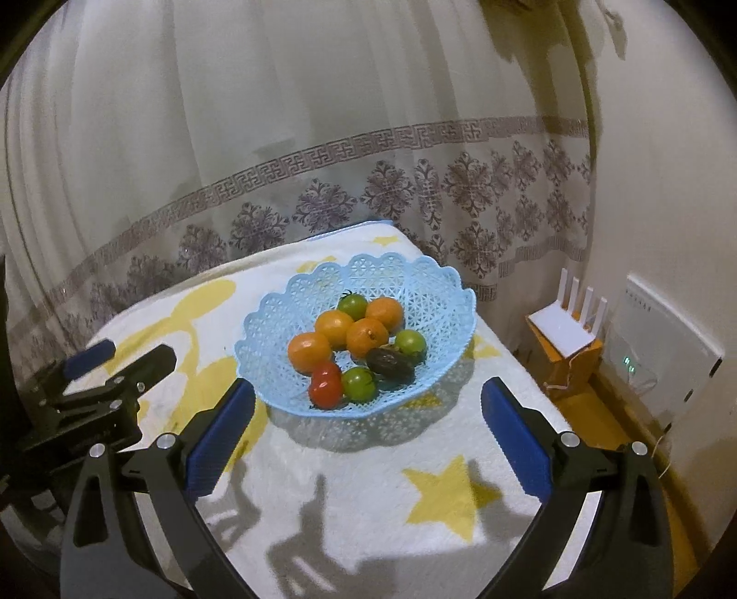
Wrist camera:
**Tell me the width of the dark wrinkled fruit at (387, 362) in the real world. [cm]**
2.2 cm

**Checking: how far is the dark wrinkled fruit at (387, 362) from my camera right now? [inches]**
8.4 in

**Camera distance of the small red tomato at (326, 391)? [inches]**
8.0 in

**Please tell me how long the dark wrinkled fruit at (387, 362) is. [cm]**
4.1 cm

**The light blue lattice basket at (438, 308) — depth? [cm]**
27.0 cm

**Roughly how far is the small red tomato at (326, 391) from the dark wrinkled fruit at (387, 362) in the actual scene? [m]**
0.052 m

